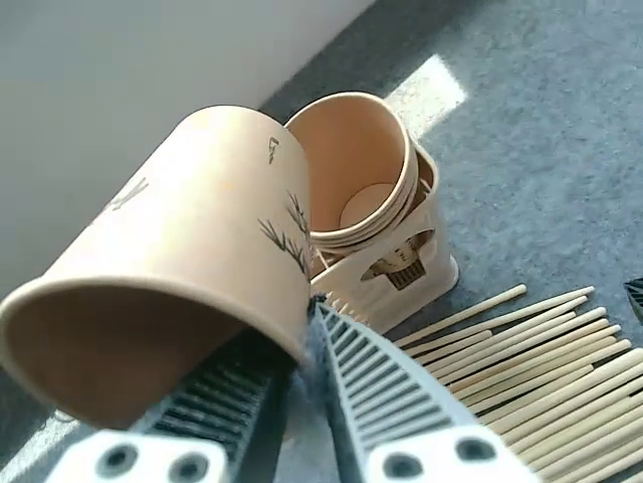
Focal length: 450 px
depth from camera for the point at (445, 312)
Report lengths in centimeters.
I'd estimate 35.0 centimeters.
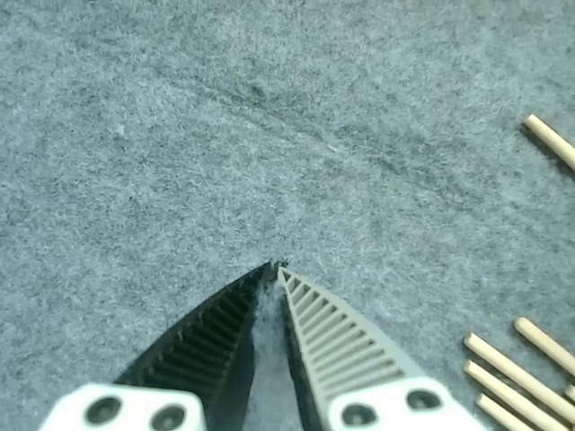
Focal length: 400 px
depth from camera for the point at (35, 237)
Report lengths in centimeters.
I'd estimate 16.7 centimeters.
